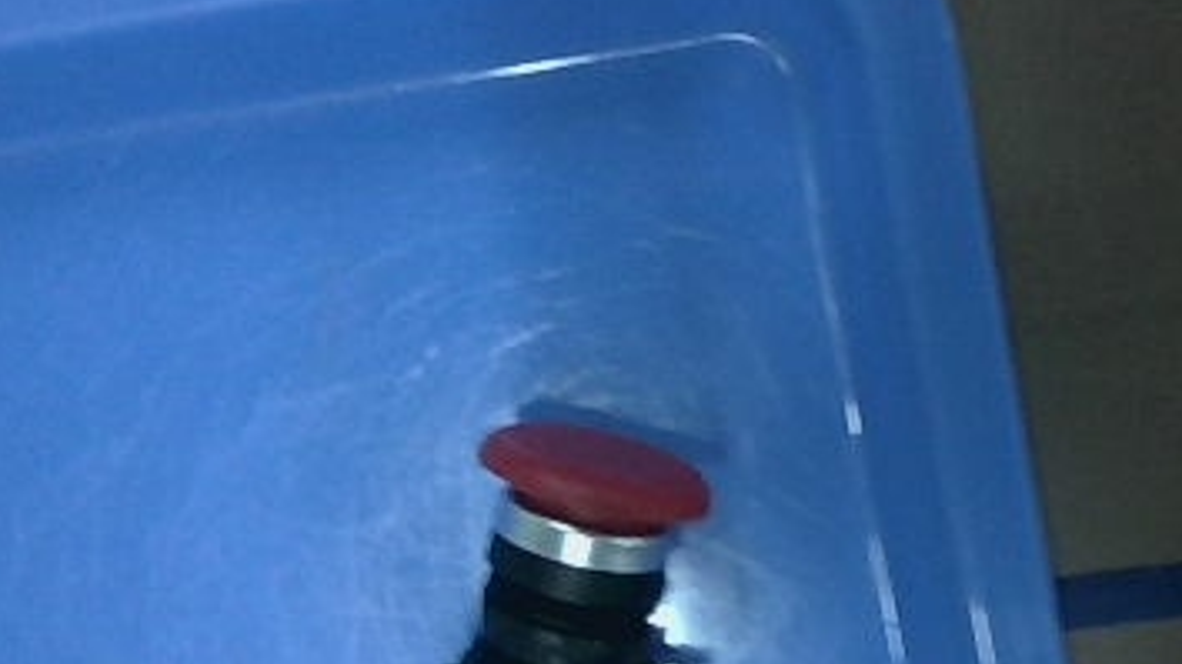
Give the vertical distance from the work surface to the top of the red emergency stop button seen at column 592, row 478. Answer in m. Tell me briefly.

Its top is 0.033 meters up.

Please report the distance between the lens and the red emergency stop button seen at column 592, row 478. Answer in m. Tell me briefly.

Somewhere near 0.244 meters.

